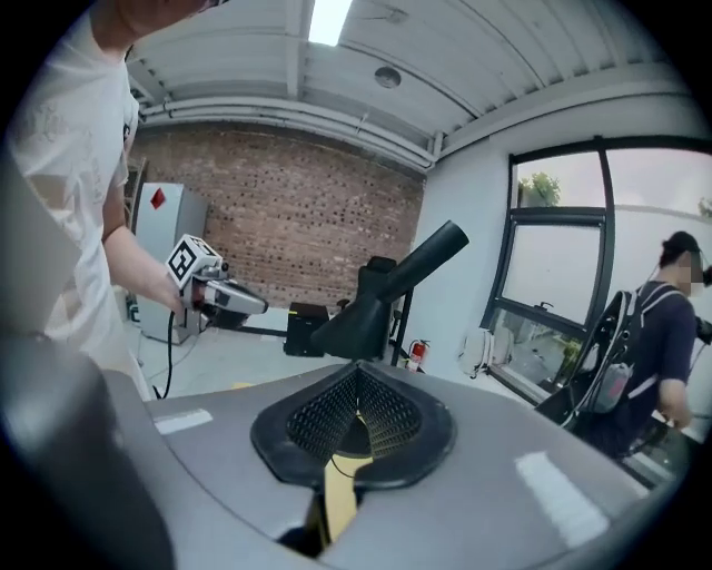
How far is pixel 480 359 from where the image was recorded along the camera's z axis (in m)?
1.144

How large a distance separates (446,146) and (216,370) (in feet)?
11.343

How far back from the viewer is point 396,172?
6.503ft

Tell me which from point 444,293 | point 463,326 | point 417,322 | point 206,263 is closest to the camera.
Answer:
point 206,263

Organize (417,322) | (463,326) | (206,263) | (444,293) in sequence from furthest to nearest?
(417,322), (444,293), (463,326), (206,263)

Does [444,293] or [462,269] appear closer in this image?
[462,269]

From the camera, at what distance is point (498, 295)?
1.280 metres

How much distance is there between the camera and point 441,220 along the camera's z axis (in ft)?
5.938

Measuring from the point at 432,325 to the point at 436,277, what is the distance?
53.8 cm

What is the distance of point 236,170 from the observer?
4.802 ft

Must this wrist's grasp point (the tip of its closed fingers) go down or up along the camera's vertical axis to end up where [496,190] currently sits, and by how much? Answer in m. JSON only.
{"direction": "up", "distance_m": 0.884}

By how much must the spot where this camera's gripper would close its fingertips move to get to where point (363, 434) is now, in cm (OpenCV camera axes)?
(2.1, 34.3, 23.8)

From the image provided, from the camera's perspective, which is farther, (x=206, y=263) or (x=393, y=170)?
(x=393, y=170)

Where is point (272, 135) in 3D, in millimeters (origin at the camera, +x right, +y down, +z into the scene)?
(-1014, -1733, 1469)

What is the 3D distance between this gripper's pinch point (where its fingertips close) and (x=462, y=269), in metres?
1.711

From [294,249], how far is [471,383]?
7.357 ft

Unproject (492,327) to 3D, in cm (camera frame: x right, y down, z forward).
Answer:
(129.8, 44.4, 133.4)

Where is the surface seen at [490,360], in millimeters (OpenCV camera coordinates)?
(1129, 669, 1135)

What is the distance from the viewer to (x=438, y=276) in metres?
1.756

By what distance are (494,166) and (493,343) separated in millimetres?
1630

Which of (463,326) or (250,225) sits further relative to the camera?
(250,225)

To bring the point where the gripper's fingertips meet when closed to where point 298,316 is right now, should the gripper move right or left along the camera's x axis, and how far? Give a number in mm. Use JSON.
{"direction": "left", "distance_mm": 588}

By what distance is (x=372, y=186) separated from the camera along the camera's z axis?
1.944m

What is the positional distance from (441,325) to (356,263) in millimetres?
1227

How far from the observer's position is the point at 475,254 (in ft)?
4.409

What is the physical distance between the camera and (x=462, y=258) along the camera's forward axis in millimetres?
1481

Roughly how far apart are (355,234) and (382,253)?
1.420 ft
